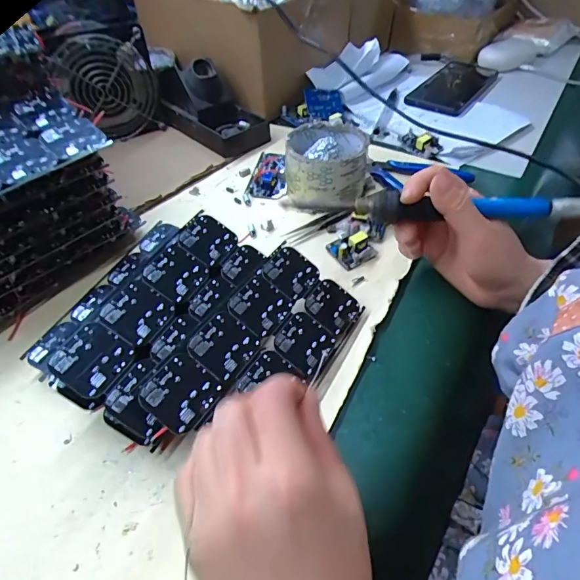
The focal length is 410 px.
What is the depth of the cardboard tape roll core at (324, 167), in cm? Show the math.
Edge pixels: (285, 162), (367, 162)
True size ≈ 8.4 cm
Size in the image = 367 - 285 = 82 px
Distance = focal length × true size / size in the image = 410 × 8.4 / 82 = 42.0 cm
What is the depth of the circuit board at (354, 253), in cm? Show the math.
Edge pixels: (329, 254), (368, 235)
True size ≈ 3.9 cm
Size in the image = √((368 - 329)² + (254 - 235)²) = 43 px
Distance = focal length × true size / size in the image = 410 × 3.9 / 43 = 37.2 cm
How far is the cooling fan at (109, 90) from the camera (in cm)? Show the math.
Edge pixels: (109, 35), (109, 138)
True size ≈ 12.3 cm
Size in the image = 138 - 35 = 103 px
Distance = focal length × true size / size in the image = 410 × 12.3 / 103 = 49.0 cm
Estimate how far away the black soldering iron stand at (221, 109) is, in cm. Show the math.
Edge pixels: (164, 69), (244, 154)
True size ≈ 14.4 cm
Size in the image = √((244 - 164)² + (154 - 69)²) = 117 px
Distance = focal length × true size / size in the image = 410 × 14.4 / 117 = 50.5 cm
